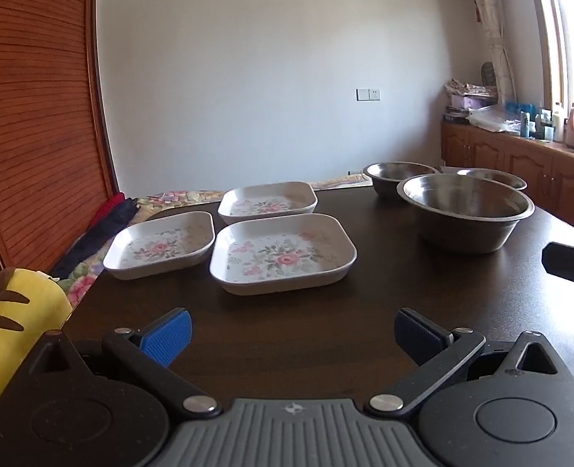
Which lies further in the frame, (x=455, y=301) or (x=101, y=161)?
(x=101, y=161)

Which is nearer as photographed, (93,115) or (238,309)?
(238,309)

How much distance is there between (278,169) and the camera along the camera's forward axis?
88.56 inches

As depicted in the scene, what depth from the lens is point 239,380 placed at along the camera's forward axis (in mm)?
207

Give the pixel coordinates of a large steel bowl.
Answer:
[464,211]

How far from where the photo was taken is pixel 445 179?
41.4 centimetres

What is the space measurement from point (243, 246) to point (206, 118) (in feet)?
6.33

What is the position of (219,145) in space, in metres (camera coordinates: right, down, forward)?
(-0.479, -0.619, 2.157)

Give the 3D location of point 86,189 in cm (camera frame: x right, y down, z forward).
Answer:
(-79.8, -17.6, 107.2)

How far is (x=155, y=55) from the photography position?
6.077 ft

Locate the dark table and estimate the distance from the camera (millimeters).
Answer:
(377, 304), 269 millimeters

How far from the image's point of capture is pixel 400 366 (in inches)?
7.93

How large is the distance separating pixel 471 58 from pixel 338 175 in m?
1.48

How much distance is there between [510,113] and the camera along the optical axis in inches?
60.89

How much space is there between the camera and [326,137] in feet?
7.13

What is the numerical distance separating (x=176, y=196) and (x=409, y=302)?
4.498 ft

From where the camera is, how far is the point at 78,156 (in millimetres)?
1008

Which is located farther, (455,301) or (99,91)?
(99,91)

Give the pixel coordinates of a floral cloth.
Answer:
(84, 283)

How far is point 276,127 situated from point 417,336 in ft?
7.12
